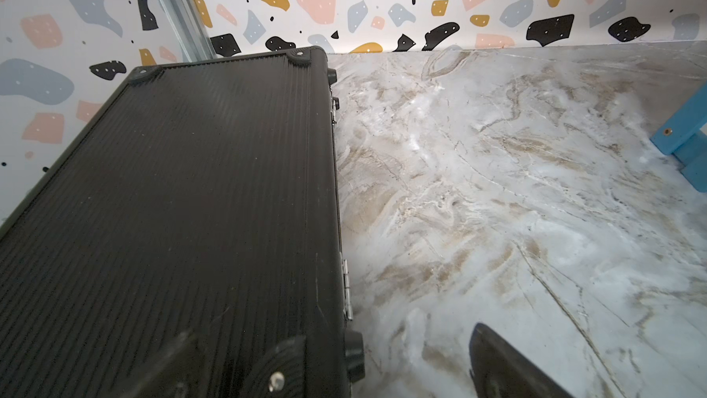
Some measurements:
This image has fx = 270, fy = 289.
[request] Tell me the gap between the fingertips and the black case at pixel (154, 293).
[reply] 3.4 in.
